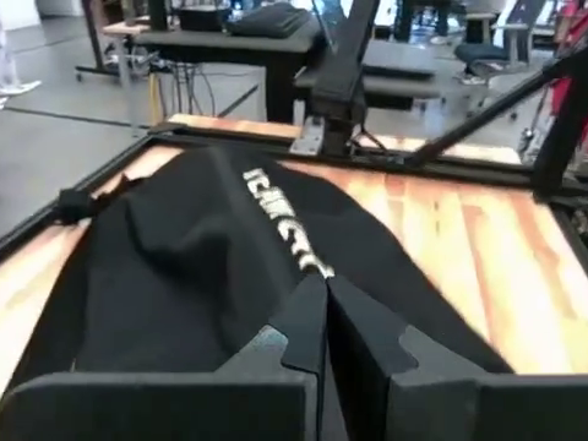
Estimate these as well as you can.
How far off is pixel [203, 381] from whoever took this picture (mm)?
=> 35
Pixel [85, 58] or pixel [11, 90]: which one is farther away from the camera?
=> pixel [85, 58]
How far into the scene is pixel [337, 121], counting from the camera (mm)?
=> 734
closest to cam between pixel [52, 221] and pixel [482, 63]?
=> pixel [52, 221]
